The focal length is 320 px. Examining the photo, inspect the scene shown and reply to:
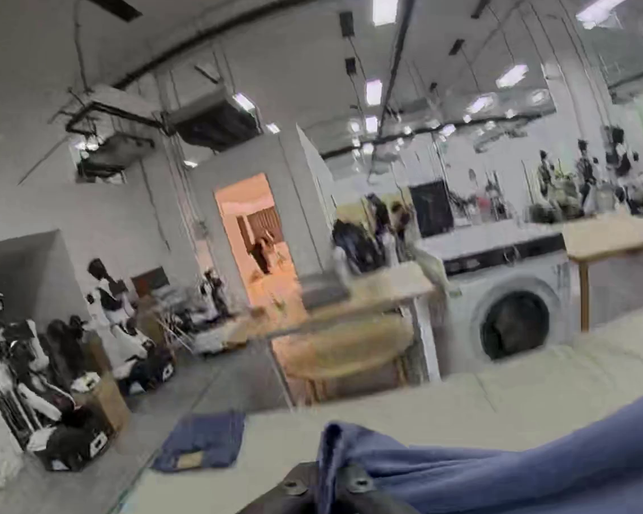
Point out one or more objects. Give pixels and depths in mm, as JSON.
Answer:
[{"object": "folded dark blue garment", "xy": [202, 441], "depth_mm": 769}]

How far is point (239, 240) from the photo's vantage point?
6339 mm

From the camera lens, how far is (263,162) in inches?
239.61

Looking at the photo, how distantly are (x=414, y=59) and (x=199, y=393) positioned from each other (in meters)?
8.340

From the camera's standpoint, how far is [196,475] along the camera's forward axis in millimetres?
658

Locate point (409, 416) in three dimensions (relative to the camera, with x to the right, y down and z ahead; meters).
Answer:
(0.229, 0.402, 0.733)

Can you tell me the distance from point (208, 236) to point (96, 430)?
4.757 m

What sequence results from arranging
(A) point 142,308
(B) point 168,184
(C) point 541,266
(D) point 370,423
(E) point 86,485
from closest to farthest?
(D) point 370,423 → (C) point 541,266 → (E) point 86,485 → (A) point 142,308 → (B) point 168,184

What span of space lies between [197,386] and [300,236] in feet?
12.774

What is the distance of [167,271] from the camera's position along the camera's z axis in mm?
5651

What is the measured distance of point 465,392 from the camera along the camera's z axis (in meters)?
0.760

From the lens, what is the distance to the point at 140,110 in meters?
3.750

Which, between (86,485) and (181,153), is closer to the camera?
(86,485)

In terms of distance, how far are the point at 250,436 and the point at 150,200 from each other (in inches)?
231.31

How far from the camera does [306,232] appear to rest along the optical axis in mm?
6214

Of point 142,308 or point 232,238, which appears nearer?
point 142,308

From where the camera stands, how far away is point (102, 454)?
5.999 feet

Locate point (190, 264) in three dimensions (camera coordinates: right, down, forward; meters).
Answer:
(-2.398, 0.066, 5.650)
